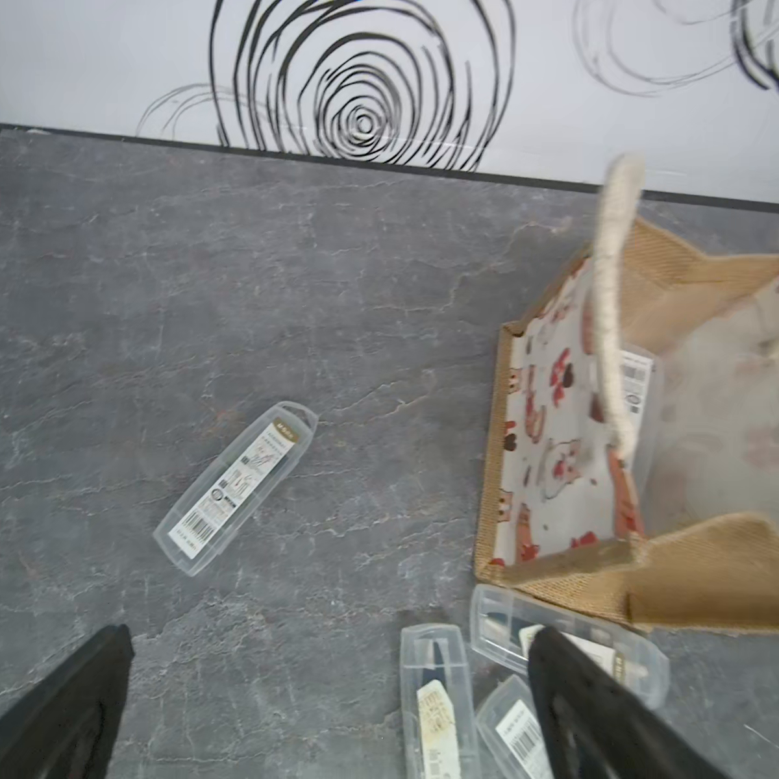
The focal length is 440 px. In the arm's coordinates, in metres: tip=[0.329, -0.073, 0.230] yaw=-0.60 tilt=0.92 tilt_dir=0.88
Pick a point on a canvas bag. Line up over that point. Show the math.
Canvas bag: pixel (694, 556)
Spot straight below the gripper: (292, 625)
Gap right in the picture ≈ 0.223 m
Gap up in the picture ≈ 0.032 m
Picture right, in the arm's axes = (cos(yaw), sin(yaw)) = (cos(-0.60), sin(-0.60)) = (0.825, -0.565)
Picture up, in the arm's axes = (-sin(yaw), cos(yaw)) = (0.565, 0.825)
Move = gap right × picture right + gap up × picture up = 0.223 × (0.825, -0.565) + 0.032 × (0.565, 0.825) = (0.202, -0.100) m
Goal = tip + move = (0.329, -0.073) + (0.202, -0.100) = (0.531, -0.173) m
Distance to move = √(0.202² + (-0.100)²) = 0.225 m
Already lined up (within 0.02 m)? 0.225 ≥ 0.02, so no
